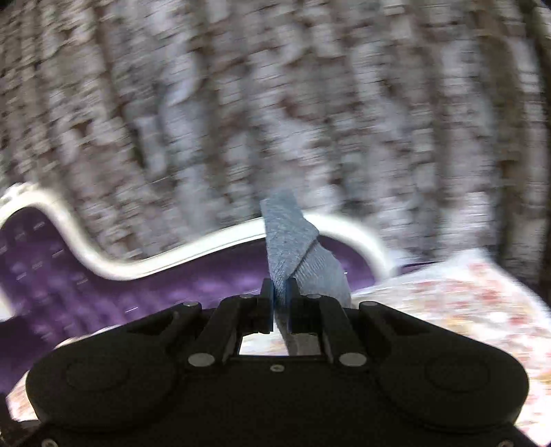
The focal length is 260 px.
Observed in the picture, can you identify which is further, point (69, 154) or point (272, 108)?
point (69, 154)

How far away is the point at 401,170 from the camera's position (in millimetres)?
451

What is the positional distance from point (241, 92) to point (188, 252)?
0.37m

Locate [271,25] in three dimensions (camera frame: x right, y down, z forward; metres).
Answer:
(-0.013, -0.352, 0.352)

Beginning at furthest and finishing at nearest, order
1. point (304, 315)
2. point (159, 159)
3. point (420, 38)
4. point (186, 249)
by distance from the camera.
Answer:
1. point (186, 249)
2. point (159, 159)
3. point (420, 38)
4. point (304, 315)

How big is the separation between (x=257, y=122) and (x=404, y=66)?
30.0cm

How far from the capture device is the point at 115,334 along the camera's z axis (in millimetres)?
59

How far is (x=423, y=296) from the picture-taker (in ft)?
1.39

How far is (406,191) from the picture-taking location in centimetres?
47.1

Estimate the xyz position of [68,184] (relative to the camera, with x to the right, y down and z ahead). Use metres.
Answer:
(-0.613, -0.119, 0.551)

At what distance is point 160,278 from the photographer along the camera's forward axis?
1.897 ft

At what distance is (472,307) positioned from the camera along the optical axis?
343mm

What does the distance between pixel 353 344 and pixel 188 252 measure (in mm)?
555

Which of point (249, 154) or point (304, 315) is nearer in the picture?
point (304, 315)

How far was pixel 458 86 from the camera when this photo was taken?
12.39 inches

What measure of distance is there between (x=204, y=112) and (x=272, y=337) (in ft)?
1.45

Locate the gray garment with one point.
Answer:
(295, 248)

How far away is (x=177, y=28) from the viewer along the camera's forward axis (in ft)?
1.14
